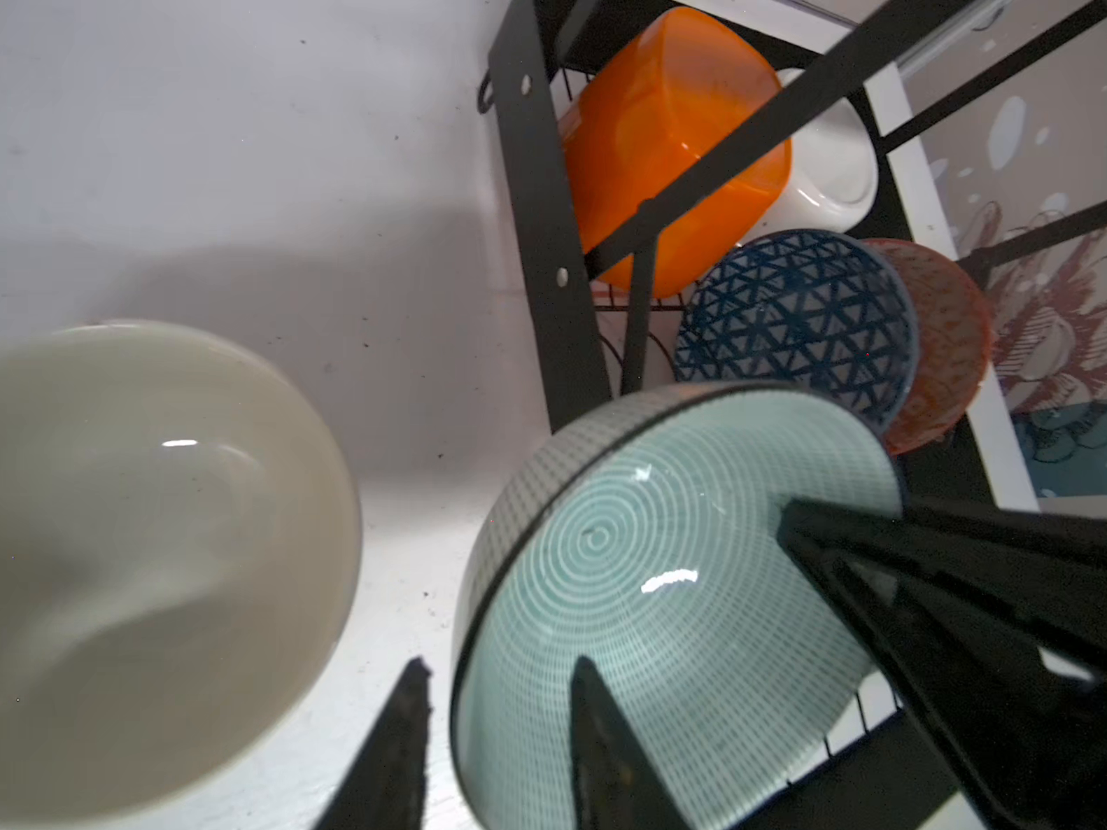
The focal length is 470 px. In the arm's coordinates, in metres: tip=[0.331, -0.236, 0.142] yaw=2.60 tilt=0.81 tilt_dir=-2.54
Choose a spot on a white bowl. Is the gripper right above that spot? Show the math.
White bowl: pixel (96, 514)
Spot straight below the gripper: (473, 670)
Offset right in the picture ≈ -0.099 m
Offset up in the picture ≈ 0.034 m
Picture right, in the arm's axes = (cos(yaw), sin(yaw)) = (cos(2.60), sin(2.60)) = (-0.857, 0.516)
Picture up, in the arm's axes = (-sin(yaw), cos(yaw)) = (-0.516, -0.857)
Move = offset right × picture right + offset up × picture up = -0.099 × (-0.857, 0.516) + 0.034 × (-0.516, -0.857) = (0.067, -0.080) m
Goal = tip + move = (0.331, -0.236) + (0.067, -0.080) = (0.398, -0.316) m
Length of the move = √(0.067² + (-0.080)²) = 0.104 m
Lined up (within 0.02 m)? 0.104 ≥ 0.02, so no
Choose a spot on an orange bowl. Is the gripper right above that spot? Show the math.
Orange bowl: pixel (688, 80)
Spot straight below the gripper: (473, 670)
Offset right in the picture ≈ 0.101 m
Offset up in the picture ≈ 0.205 m
Picture right, in the arm's axes = (cos(yaw), sin(yaw)) = (cos(2.60), sin(2.60)) = (-0.857, 0.516)
Picture up, in the arm's axes = (-sin(yaw), cos(yaw)) = (-0.516, -0.857)
Move = offset right × picture right + offset up × picture up = 0.101 × (-0.857, 0.516) + 0.205 × (-0.516, -0.857) = (-0.192, -0.124) m
Goal = tip + move = (0.331, -0.236) + (-0.192, -0.124) = (0.139, -0.360) m
Length of the move = √((-0.192)² + (-0.124)²) = 0.229 m
Lined up (within 0.02 m)? 0.229 ≥ 0.02, so no
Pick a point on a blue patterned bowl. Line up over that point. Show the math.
Blue patterned bowl: pixel (800, 313)
Spot straight below the gripper: (473, 670)
Offset right in the picture ≈ 0.222 m
Offset up in the picture ≈ 0.145 m
Picture right, in the arm's axes = (cos(yaw), sin(yaw)) = (cos(2.60), sin(2.60)) = (-0.857, 0.516)
Picture up, in the arm's axes = (-sin(yaw), cos(yaw)) = (-0.516, -0.857)
Move = offset right × picture right + offset up × picture up = 0.222 × (-0.857, 0.516) + 0.145 × (-0.516, -0.857) = (-0.265, -0.010) m
Goal = tip + move = (0.331, -0.236) + (-0.265, -0.010) = (0.066, -0.246) m
Length of the move = √((-0.265)² + (-0.010)²) = 0.265 m
Already lined up (within 0.02 m)? 0.265 ≥ 0.02, so no
